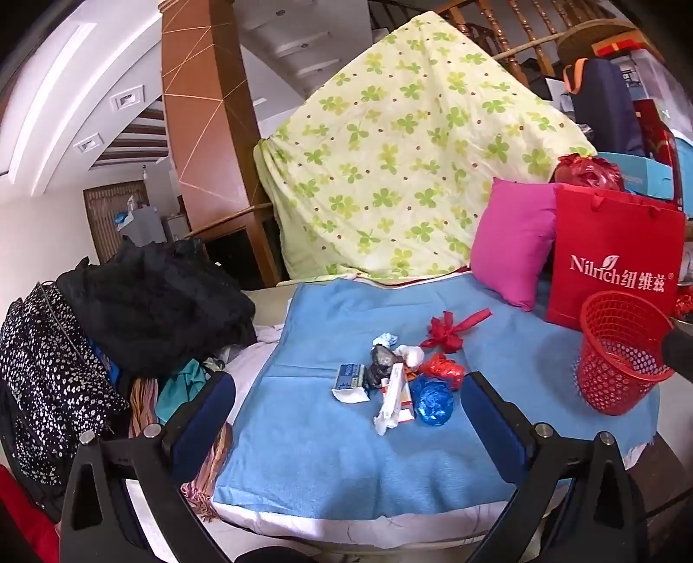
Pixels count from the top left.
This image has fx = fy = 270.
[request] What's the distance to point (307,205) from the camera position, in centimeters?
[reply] Approx. 115 centimeters.
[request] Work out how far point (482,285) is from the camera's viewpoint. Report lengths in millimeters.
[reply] Approx. 828 millimeters.
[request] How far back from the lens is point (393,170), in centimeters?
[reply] Approx. 108 centimeters.
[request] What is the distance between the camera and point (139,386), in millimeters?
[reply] Approx. 475 millimeters.
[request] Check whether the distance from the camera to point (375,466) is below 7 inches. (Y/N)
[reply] N.
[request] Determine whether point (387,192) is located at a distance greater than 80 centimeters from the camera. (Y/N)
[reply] Y.
